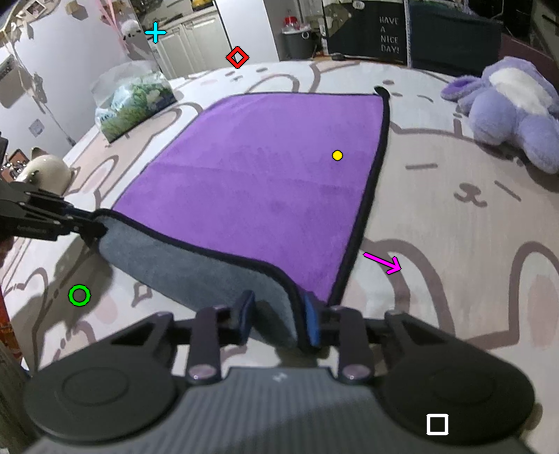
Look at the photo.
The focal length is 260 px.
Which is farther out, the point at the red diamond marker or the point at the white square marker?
point at the red diamond marker
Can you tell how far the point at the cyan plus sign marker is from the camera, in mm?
1832
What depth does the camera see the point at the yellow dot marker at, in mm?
251
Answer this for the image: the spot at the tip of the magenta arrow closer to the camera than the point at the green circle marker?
yes
